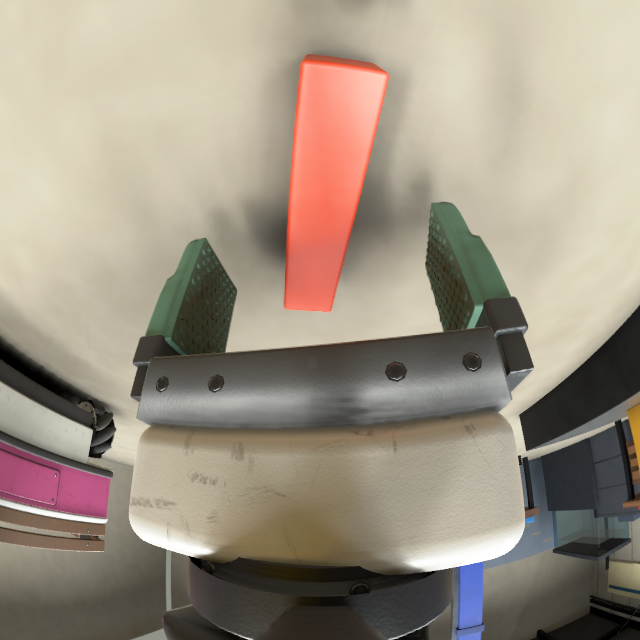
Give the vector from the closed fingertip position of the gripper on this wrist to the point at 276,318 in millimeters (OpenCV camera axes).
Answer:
(-34, 30, 100)

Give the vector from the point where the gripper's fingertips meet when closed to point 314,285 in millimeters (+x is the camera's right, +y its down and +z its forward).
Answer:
(-3, 13, 26)

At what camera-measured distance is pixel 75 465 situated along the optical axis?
1.146 ft

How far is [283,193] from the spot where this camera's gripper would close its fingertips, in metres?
0.038

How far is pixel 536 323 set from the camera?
235mm

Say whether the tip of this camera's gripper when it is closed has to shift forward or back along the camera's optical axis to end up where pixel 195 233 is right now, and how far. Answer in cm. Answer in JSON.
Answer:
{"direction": "forward", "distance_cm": 2.8}

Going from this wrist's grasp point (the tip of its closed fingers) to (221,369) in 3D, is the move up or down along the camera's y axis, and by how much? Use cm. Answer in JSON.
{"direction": "down", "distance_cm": 4.4}

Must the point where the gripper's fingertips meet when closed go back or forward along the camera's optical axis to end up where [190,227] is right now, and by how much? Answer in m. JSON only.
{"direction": "forward", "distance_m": 0.024}

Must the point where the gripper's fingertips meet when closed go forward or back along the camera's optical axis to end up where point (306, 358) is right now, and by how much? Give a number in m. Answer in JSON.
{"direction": "back", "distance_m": 0.059}

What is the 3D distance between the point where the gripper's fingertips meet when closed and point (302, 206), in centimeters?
2.2

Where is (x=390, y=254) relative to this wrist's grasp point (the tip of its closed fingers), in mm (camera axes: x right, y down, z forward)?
(42, -8, 44)

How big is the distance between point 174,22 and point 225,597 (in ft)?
0.560

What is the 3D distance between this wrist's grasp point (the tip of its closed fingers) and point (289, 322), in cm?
11.3

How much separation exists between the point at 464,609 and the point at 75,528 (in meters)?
3.044

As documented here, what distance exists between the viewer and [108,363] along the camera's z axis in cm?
31.2

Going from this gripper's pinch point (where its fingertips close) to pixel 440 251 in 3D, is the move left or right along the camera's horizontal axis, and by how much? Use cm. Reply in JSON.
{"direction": "right", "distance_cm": 4.5}

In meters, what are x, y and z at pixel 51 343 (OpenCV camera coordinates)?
(-0.350, 0.031, 0.274)

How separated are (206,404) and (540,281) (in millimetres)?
238

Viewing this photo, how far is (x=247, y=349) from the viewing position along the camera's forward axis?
270 millimetres

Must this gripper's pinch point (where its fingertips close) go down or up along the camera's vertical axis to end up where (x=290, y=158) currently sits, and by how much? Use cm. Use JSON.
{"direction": "up", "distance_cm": 4.2}
